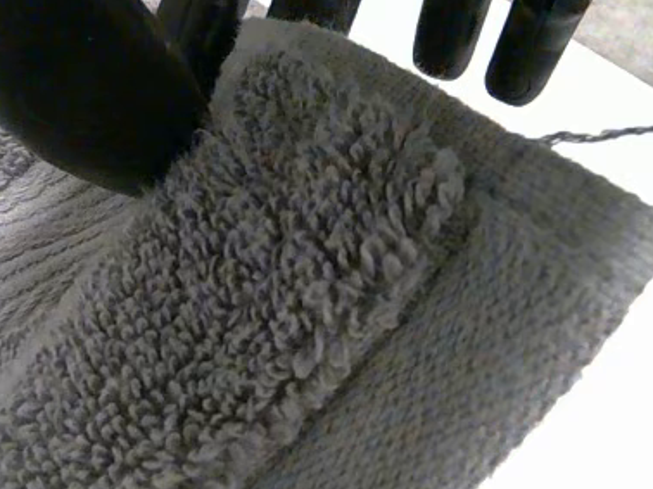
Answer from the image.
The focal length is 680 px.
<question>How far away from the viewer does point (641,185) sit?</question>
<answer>About 52.2 centimeters.</answer>
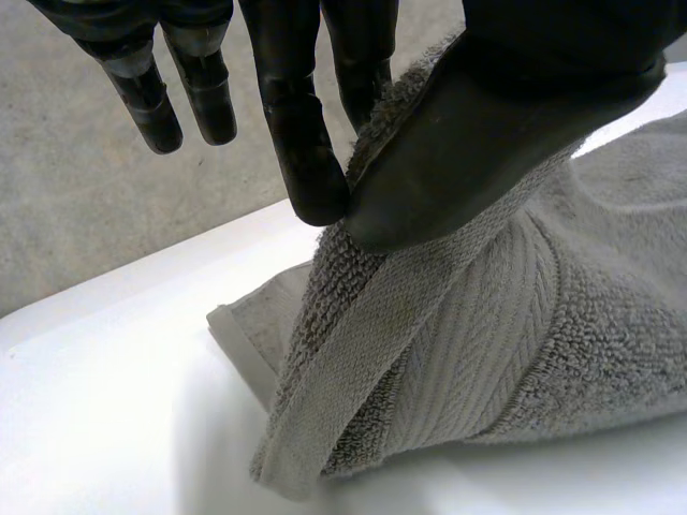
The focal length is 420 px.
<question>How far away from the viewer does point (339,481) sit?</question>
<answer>About 18.7 centimeters.</answer>
